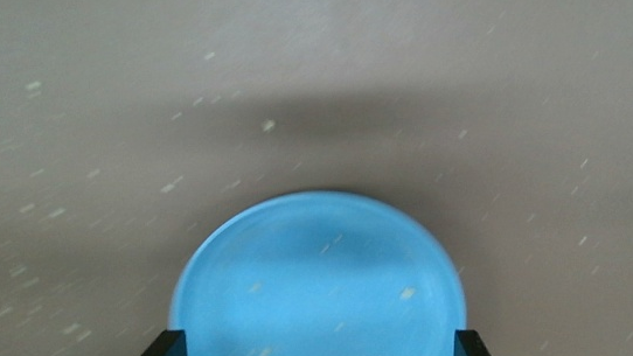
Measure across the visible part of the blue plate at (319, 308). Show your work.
Real span ~ 20.1 cm
Opposite edges: (171, 317), (464, 317)
Span in the image = 464 - 171 = 293 px
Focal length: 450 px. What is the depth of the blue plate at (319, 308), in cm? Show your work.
Distance = focal length * real span / span in the image = 450 * 20.1 / 293 = 30.9 cm
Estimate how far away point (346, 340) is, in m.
0.333
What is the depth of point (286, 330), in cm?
32.9
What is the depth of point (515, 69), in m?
0.305
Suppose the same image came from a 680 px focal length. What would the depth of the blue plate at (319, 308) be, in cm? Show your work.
Distance = focal length * real span / span in the image = 680 * 20.1 / 293 = 46.6 cm
